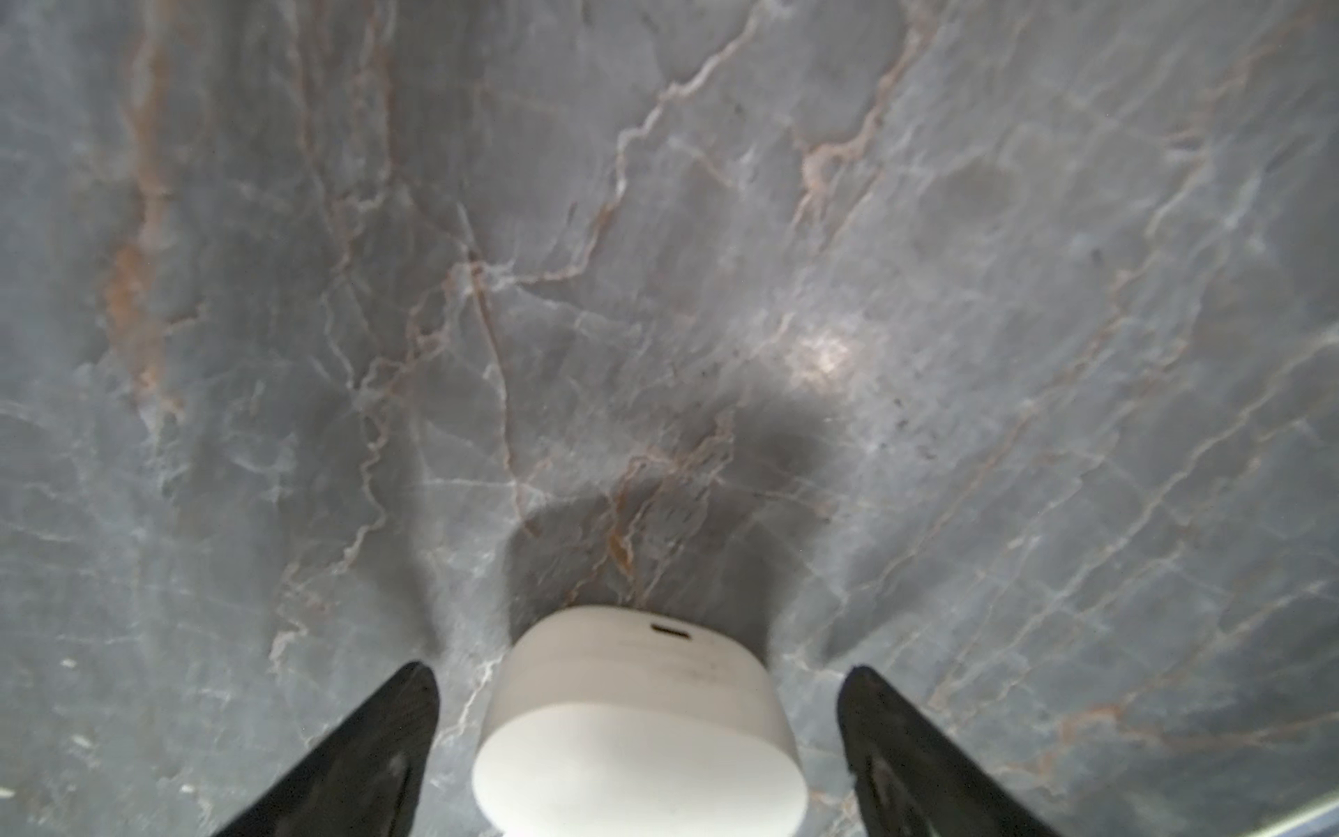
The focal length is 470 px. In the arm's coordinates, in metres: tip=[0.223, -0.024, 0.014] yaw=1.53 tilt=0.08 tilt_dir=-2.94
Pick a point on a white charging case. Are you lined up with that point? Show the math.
White charging case: at (637, 724)
Where the gripper would land: (636, 687)
Gap right in the picture: about 0.001 m
Gap up in the picture: about 0.012 m (measured in the arm's xy plane; from this camera angle, the point appears below the landing spot)
Picture right, in the arm's axes = (cos(yaw), sin(yaw)) = (cos(1.53), sin(1.53)) = (0.041, 0.999)
Picture up, in the arm's axes = (-sin(yaw), cos(yaw)) = (-0.999, 0.041)
Move = gap right * picture right + gap up * picture up = 0.001 * (0.041, 0.999) + 0.012 * (-0.999, 0.041) = (-0.012, 0.001) m
Goal = tip + move = (0.223, -0.024) + (-0.012, 0.001) = (0.211, -0.023) m
Distance to move = sqrt((-0.012)^2 + 0.001^2) = 0.012 m
Lined up (within 0.02 m)? 0.012 < 0.02, so yes
